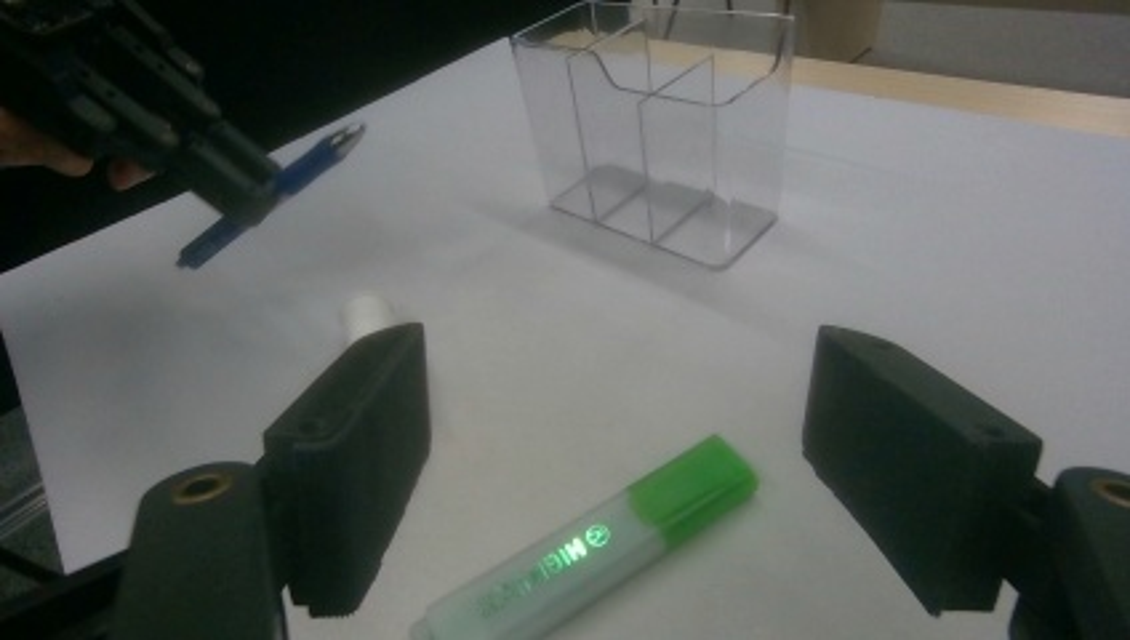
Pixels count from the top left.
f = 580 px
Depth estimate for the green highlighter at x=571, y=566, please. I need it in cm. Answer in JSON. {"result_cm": 17.9}
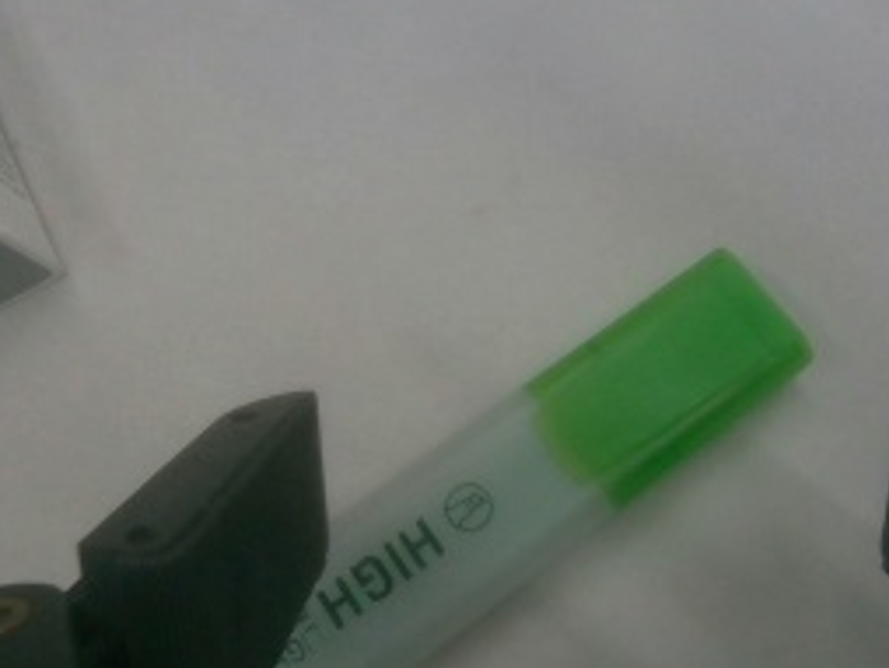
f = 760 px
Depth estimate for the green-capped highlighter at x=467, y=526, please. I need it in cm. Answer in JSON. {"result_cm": 11.1}
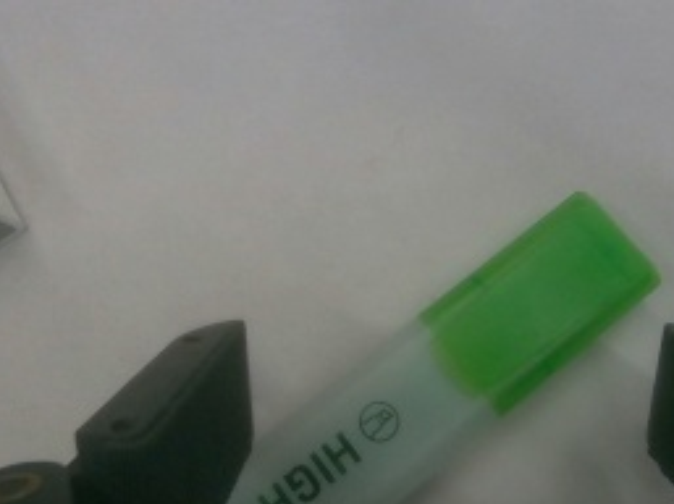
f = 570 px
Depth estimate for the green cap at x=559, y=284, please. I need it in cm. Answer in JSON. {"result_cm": 10.3}
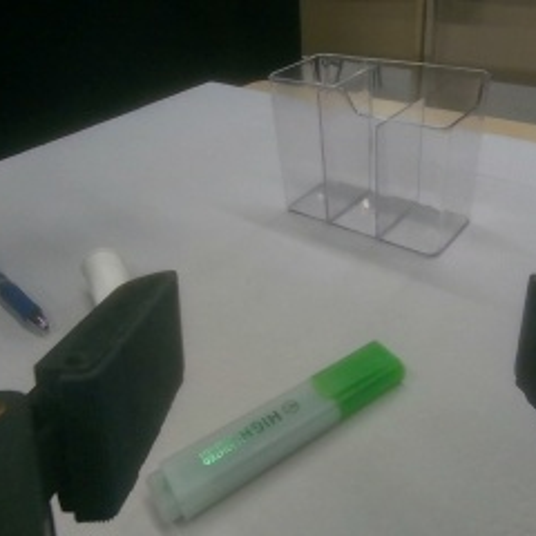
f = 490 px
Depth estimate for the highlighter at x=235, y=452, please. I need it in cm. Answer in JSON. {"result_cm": 19.5}
